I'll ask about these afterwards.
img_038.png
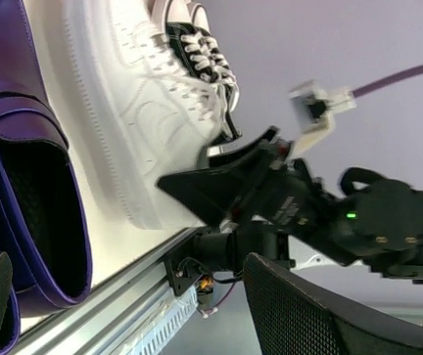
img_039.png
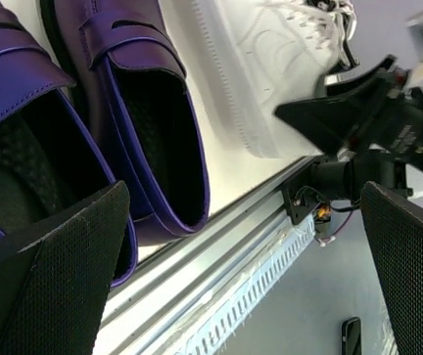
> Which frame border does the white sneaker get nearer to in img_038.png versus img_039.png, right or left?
Left
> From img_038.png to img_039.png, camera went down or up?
Down
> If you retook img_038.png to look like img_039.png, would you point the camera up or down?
Down
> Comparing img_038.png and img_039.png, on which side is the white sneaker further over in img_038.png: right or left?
Left
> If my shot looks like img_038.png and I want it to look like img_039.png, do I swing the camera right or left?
Left
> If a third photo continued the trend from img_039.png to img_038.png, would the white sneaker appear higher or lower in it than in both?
Lower
